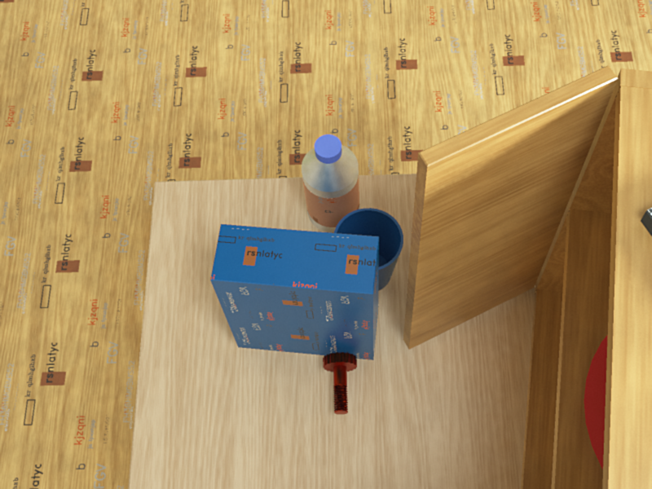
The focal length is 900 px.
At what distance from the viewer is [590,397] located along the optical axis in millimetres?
774

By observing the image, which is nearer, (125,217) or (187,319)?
(187,319)

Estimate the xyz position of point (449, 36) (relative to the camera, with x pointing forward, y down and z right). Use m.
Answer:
(2.119, -0.490, 0.290)

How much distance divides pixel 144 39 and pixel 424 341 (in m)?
1.385

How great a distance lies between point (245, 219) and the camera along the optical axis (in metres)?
1.128

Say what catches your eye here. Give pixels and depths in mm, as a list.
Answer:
- bolt [340, 376]: 1005 mm

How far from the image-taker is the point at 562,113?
0.702m

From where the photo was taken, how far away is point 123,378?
1792 millimetres

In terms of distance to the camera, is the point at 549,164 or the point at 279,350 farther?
the point at 279,350

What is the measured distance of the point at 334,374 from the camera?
39.77 inches

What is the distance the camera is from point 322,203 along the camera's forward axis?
3.439ft

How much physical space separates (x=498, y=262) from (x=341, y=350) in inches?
8.30

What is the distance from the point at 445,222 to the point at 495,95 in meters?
1.335

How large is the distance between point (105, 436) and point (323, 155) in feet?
3.229

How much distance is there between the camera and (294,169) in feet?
6.505

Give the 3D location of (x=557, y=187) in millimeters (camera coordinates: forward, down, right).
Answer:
(828, -53, 213)

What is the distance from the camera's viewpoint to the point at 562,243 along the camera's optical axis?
0.938 m

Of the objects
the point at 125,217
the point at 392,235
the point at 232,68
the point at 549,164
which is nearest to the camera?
the point at 549,164
